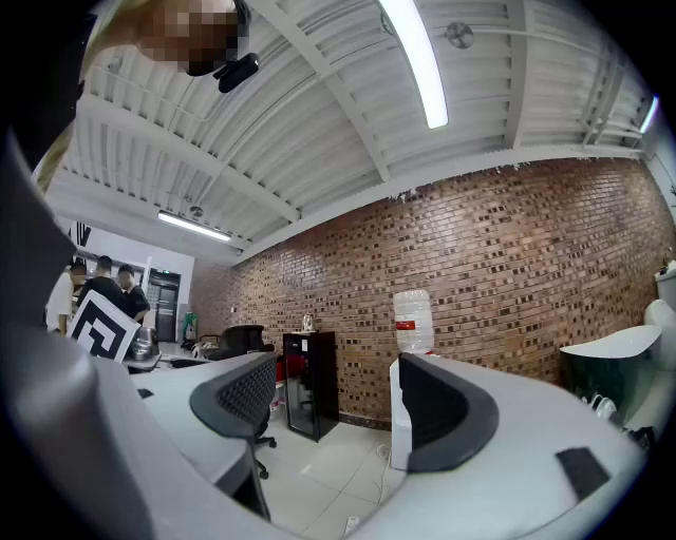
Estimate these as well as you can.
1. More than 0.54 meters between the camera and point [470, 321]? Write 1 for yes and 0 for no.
1
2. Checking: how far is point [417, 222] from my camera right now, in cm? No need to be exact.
148 centimeters.
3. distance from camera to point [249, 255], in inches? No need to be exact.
117 inches.
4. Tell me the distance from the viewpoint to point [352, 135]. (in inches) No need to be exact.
54 inches.
